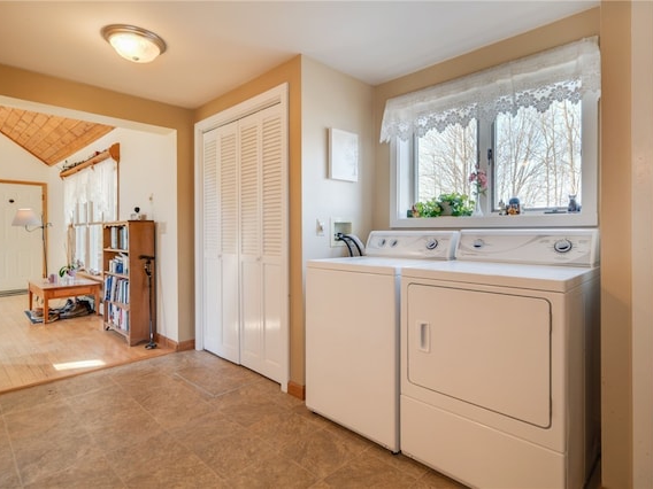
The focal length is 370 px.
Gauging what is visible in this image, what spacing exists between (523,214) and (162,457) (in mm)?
2440

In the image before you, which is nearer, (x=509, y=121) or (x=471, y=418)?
(x=471, y=418)

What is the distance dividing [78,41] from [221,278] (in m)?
1.95

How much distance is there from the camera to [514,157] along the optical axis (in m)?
2.32

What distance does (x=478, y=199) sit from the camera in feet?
8.06

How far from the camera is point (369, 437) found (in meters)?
1.96

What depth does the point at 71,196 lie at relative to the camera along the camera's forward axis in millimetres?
6492

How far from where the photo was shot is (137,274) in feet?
12.3

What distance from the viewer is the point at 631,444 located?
1426 mm

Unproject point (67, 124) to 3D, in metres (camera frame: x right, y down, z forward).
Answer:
(-3.61, -1.68, 5.18)

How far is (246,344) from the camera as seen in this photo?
3.03 meters

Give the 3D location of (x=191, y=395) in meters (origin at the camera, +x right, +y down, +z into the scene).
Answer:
(-0.95, 1.06, 2.59)

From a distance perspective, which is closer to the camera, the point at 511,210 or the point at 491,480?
the point at 491,480

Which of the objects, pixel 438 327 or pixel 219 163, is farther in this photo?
pixel 219 163

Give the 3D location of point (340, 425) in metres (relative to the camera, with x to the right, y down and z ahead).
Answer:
(0.09, 1.07, 2.15)

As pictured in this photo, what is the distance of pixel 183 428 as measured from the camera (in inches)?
84.8

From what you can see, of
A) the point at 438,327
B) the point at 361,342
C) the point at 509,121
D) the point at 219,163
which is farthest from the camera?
the point at 219,163

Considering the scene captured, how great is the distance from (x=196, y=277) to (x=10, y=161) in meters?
5.93

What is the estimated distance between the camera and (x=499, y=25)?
2.09 m

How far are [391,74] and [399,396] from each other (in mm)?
2243

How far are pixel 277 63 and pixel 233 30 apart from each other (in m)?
0.47

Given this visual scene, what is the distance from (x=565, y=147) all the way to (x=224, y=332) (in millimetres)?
2912

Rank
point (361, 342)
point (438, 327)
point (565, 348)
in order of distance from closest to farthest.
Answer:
point (565, 348) → point (438, 327) → point (361, 342)
